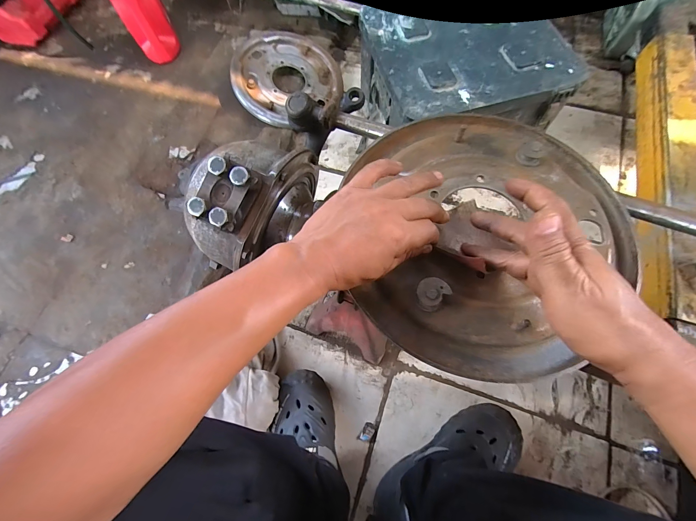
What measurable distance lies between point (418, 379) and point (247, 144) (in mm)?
515

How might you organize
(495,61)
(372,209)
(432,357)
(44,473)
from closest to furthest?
(44,473), (372,209), (432,357), (495,61)

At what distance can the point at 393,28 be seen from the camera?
2.106 feet

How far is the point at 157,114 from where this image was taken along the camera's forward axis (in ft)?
2.70

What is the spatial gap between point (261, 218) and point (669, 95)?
83.6 cm

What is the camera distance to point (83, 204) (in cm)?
75.4

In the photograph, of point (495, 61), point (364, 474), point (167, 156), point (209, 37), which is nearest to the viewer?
point (364, 474)

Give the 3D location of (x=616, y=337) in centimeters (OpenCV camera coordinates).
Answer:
(16.1, 4.6, 18.4)

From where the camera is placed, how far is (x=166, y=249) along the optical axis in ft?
2.31

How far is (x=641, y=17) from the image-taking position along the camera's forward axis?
0.74 meters

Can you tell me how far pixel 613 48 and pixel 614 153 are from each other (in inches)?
11.80

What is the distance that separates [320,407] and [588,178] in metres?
0.52

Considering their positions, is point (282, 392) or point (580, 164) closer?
point (580, 164)

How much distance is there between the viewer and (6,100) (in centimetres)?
80.0

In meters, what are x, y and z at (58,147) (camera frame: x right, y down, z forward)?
(-0.744, -0.291, 0.793)

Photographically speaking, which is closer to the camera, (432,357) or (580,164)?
(432,357)

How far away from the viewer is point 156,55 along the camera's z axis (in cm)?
85.2

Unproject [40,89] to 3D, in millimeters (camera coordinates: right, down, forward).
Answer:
(-831, -462, 833)

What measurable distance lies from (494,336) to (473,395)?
0.39 m

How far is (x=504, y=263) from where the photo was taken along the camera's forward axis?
0.27m

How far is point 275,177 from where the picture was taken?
32.6 cm

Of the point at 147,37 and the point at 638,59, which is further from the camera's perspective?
the point at 147,37

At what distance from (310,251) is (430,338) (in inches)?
5.51
